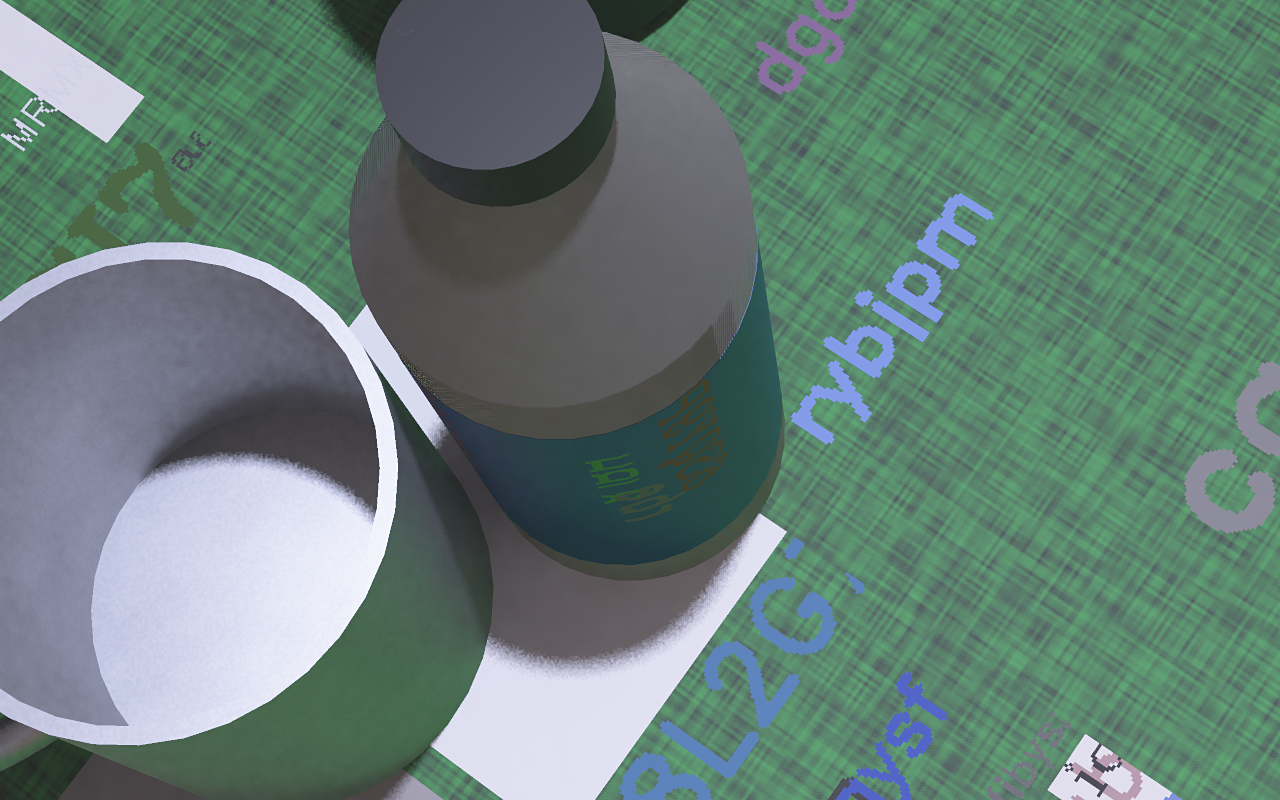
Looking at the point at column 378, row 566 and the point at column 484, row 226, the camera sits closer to the point at column 484, row 226.
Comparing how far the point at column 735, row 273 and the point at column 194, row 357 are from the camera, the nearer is the point at column 735, row 273.
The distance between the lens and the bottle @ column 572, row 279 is 319 mm.
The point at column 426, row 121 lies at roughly 292 mm from the camera.
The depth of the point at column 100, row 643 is 457 mm.
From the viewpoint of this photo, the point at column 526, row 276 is 317 mm away.
